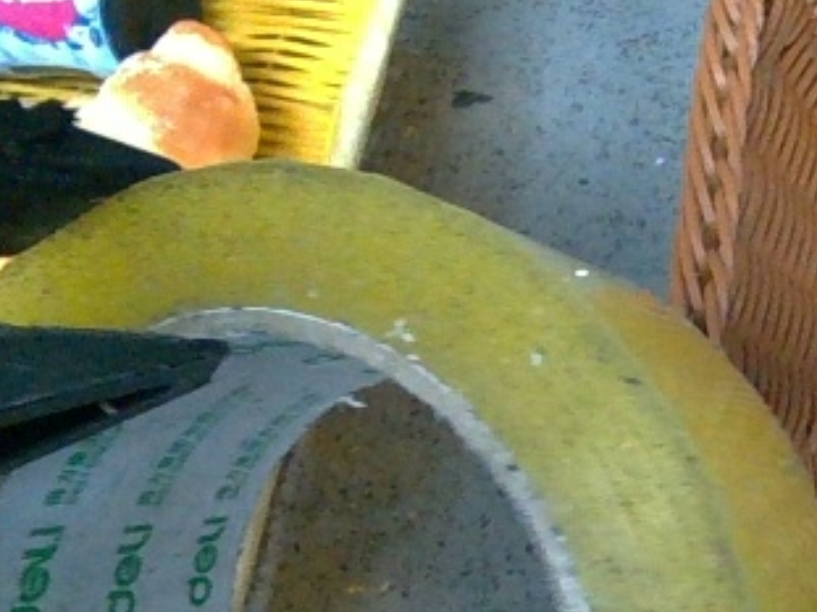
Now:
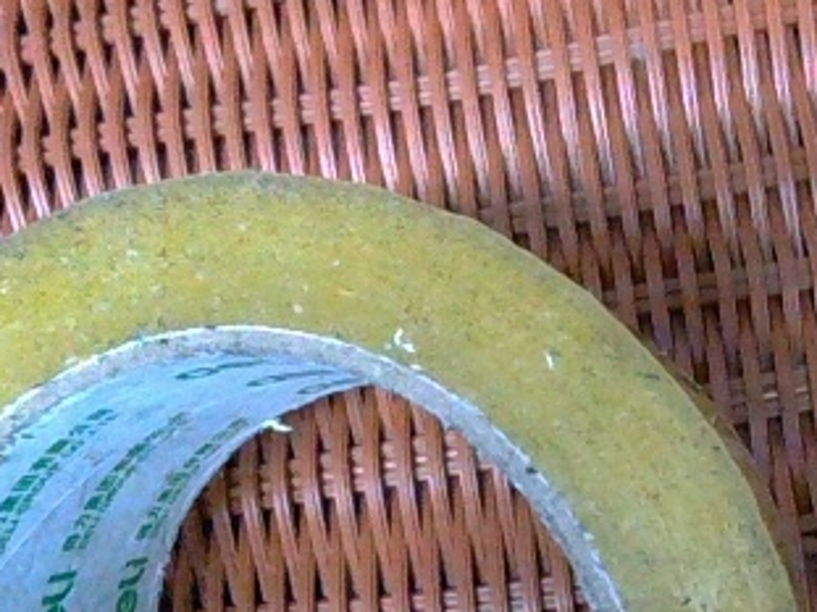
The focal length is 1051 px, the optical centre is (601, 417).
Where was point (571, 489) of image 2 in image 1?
moved
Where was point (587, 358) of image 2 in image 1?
moved
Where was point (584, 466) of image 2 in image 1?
moved
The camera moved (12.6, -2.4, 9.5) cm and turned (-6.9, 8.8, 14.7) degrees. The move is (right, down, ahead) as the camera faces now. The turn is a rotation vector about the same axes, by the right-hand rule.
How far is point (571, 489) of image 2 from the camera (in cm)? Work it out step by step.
Match in image 1: it moved, so can't triangulate
Depth by eye ≈ 9.3 cm
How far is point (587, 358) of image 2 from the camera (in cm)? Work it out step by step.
Match in image 1: it moved, so can't triangulate
Depth by eye ≈ 9.3 cm
